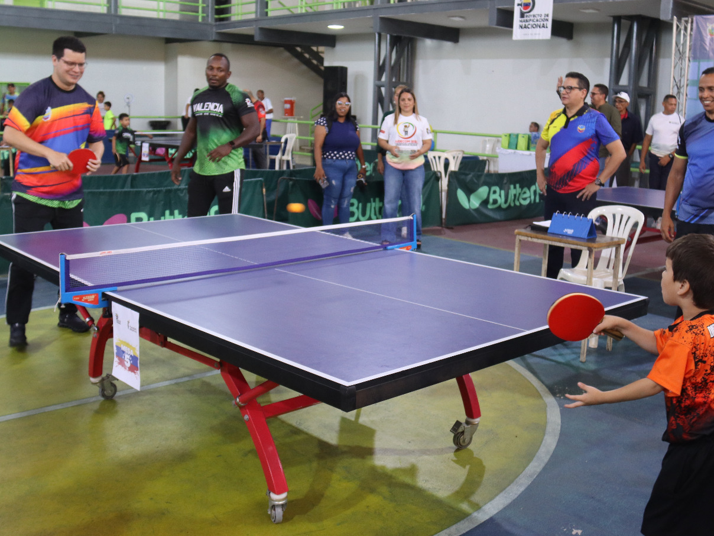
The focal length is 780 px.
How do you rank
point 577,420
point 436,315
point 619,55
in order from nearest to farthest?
point 436,315
point 577,420
point 619,55

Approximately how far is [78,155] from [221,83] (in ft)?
5.78

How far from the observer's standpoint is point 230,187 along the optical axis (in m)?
6.09

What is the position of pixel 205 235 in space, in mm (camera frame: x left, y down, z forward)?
(869, -189, 4520)

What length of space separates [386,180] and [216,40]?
49.5 ft

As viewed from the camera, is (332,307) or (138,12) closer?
(332,307)

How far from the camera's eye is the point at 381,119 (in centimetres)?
1794

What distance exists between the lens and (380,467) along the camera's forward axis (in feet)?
11.6

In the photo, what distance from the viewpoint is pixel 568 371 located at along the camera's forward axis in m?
4.91

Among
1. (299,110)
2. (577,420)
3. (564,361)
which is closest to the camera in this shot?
(577,420)

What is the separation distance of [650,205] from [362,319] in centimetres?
446

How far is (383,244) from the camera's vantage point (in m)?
4.21

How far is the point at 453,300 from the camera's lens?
313cm

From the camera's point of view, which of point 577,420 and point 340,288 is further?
point 577,420

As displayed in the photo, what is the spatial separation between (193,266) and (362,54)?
1767 cm

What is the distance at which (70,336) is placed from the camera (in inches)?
209

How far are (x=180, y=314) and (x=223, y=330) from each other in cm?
27

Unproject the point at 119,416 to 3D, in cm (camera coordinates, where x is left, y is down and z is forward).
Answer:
(121, 76, 401)

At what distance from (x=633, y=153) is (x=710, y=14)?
2.43m

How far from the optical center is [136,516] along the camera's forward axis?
3.02 m

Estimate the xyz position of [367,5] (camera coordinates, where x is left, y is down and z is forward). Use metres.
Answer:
(-0.23, -5.77, 17.28)

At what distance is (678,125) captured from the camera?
10402 mm

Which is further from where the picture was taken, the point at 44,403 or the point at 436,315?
the point at 44,403
